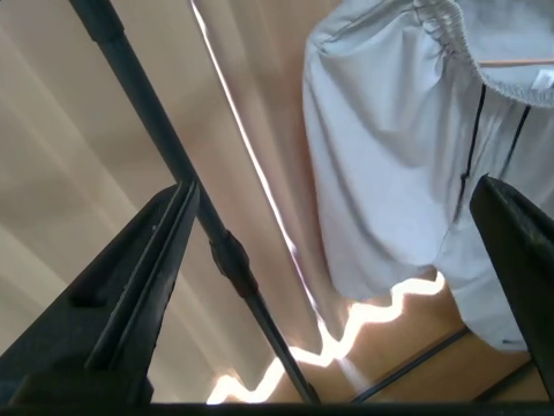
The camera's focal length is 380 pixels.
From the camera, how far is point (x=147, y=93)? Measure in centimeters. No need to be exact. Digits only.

27

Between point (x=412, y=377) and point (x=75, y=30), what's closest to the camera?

point (x=75, y=30)

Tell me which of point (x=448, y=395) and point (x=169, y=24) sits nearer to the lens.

point (x=169, y=24)

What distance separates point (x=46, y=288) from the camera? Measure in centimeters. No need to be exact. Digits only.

61

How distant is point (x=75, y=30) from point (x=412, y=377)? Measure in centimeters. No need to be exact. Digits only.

102

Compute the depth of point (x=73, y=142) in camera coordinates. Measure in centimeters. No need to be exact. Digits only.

49

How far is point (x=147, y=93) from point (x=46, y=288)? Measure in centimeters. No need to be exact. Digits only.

48

